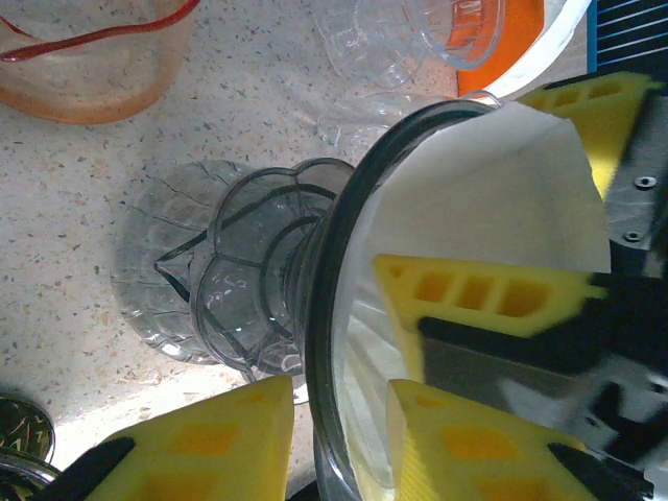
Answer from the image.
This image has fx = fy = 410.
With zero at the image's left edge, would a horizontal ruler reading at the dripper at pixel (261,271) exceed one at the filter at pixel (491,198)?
no
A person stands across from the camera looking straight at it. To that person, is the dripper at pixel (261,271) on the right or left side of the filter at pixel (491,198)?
right
